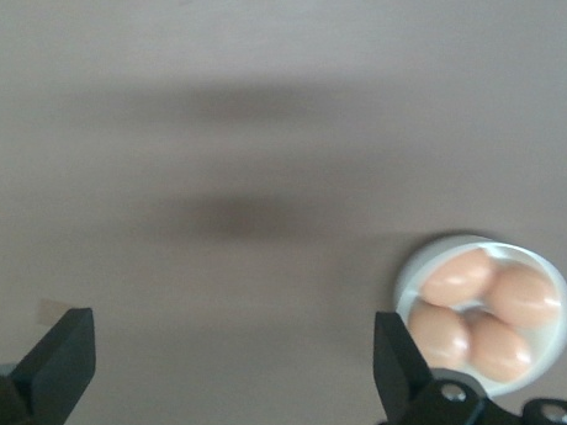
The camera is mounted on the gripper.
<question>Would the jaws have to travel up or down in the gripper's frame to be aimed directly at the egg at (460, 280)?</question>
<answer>down</answer>
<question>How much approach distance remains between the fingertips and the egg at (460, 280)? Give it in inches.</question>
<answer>6.2 in</answer>
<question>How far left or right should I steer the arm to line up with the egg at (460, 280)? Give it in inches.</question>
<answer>5.6 in to the right</answer>
